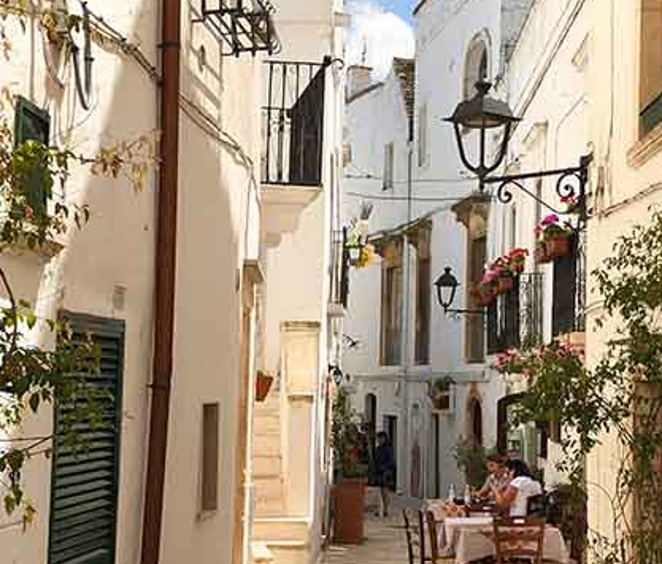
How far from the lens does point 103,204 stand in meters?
7.11

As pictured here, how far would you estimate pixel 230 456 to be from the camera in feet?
35.2

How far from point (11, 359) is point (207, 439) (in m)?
5.66

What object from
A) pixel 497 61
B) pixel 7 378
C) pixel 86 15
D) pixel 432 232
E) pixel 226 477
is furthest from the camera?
pixel 432 232

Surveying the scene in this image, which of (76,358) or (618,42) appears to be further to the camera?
(618,42)

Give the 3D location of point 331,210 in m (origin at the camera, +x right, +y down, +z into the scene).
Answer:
(0.00, -0.99, 23.19)

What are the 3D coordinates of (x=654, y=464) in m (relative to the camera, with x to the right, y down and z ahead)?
(1.92, 1.08, 9.87)

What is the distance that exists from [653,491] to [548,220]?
7.20 meters

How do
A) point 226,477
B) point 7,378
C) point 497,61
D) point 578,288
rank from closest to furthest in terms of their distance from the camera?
1. point 7,378
2. point 226,477
3. point 578,288
4. point 497,61

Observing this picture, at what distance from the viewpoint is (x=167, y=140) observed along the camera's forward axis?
7.86m

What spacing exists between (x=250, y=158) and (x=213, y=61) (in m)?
2.01

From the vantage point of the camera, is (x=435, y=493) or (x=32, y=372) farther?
(x=435, y=493)

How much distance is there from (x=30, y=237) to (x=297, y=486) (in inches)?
509

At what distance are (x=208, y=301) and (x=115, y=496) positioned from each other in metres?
2.45

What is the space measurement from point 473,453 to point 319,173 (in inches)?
531

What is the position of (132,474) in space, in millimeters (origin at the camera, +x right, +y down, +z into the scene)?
(-926, 898, 7900)

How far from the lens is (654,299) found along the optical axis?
8812 mm

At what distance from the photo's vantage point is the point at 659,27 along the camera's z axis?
1055 centimetres

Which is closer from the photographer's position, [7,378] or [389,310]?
[7,378]

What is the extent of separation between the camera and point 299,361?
18185 mm

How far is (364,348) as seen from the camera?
40.5m

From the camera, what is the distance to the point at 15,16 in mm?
5683

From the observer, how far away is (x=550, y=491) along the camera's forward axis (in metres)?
19.1
